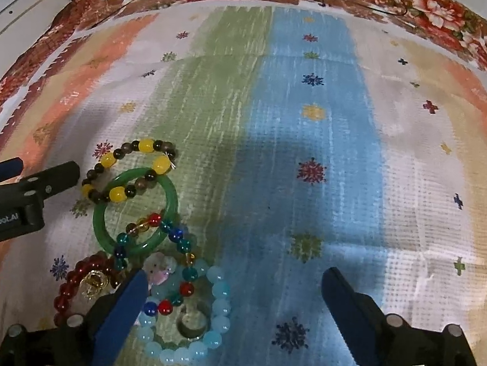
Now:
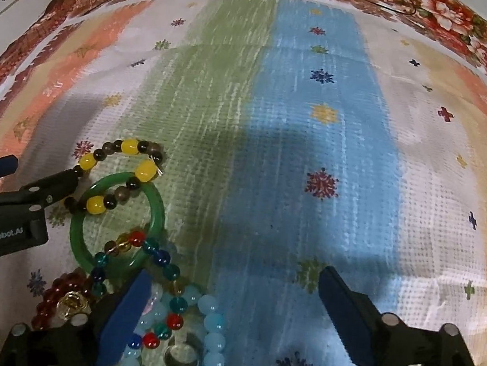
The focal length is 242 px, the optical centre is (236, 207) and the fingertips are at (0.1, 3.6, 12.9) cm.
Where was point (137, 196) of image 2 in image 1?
[154, 187]
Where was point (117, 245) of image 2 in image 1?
[137, 226]
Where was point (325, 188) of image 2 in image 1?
[315, 175]
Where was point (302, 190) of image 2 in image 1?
[294, 177]
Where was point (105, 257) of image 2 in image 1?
[126, 237]
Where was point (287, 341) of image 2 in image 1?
[285, 307]
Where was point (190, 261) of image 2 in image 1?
[200, 239]
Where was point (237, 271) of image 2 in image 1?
[239, 245]
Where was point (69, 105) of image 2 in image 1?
[87, 112]
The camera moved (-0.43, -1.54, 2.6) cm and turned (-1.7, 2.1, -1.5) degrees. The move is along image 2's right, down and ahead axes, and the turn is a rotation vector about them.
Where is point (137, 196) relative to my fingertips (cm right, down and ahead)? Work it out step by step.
In image 1: (154, 187)
Lens distortion: small
Without the rotation = (154, 187) rotated by (1.7, -2.1, 1.5) degrees = (144, 177)
Disparity in y = 177 - 196 = -19 px
Pixels from centre = 177 - 207 = -30 px
Depth = (focal length × move down - pixels from centre × move ahead) / disparity = (242 × (-1.54) - (-30) × 2.6) / (-19) = (-372.68 - (-78)) / (-19) = -294.68 / (-19) = 15.5 cm
Right of the camera ≈ -6.7 cm
Down from the camera ≈ -0.7 cm
Offset = (right, down, depth) - fingertips = (-6.7, -0.7, 15.5) - (0.1, 3.6, 12.9) = (-6.8, -4.3, 2.6) cm
Between the fingers? no
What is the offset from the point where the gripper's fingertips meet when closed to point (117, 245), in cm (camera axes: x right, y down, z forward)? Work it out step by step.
In image 1: (137, 226)
Lens distortion: large, but it mostly cancels out here
Without the rotation = (137, 226) rotated by (1.7, -2.1, 1.5) degrees = (126, 216)
Disparity in y = 216 - 245 = -29 px
Pixels from centre = 216 - 207 = 9 px
Depth = (focal length × move down - pixels from centre × move ahead) / disparity = (242 × (-1.54) - 9 × 2.6) / (-29) = (-372.68 - 23.4) / (-29) = -396.08 / (-29) = 13.7 cm
Right of the camera ≈ -7.4 cm
Down from the camera ≈ 2.4 cm
Offset = (right, down, depth) - fingertips = (-7.4, 2.4, 13.7) - (0.1, 3.6, 12.9) = (-7.5, -1.2, 0.8) cm
Between the fingers? no
